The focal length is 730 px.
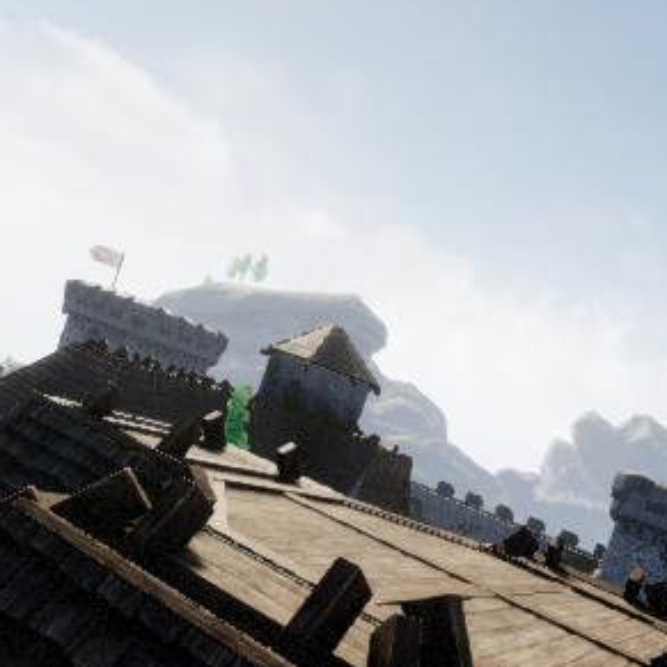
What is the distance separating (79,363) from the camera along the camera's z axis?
2790 centimetres

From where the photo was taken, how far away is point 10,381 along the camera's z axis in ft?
92.7

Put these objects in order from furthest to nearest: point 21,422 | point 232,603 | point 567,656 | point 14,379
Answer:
1. point 14,379
2. point 21,422
3. point 567,656
4. point 232,603

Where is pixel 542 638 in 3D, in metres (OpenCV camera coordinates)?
(1.77, 2.60, 5.83)

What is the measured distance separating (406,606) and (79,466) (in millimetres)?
5607

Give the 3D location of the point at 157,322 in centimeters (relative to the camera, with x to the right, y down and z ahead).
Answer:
(-1552, -52, 6663)

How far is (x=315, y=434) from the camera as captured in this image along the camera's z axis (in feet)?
116

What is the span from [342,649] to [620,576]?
51.1 m

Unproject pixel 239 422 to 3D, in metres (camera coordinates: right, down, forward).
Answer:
(-3.31, 3.32, 26.06)

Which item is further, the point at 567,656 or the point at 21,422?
the point at 21,422

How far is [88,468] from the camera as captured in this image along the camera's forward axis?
26.9 feet

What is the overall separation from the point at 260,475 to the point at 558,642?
477 cm

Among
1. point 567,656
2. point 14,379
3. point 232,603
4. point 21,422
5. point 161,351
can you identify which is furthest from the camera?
point 161,351

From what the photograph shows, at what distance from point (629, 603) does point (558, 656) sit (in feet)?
17.0

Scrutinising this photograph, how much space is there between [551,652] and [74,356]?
84.3 ft

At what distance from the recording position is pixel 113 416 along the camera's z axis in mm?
10281

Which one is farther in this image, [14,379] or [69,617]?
[14,379]

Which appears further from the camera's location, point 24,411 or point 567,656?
point 24,411

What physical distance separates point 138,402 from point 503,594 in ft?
72.3

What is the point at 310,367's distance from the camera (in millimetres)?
36227

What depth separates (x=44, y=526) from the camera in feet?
13.7

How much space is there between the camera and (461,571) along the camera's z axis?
773 centimetres

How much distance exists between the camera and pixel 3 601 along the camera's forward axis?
3868mm
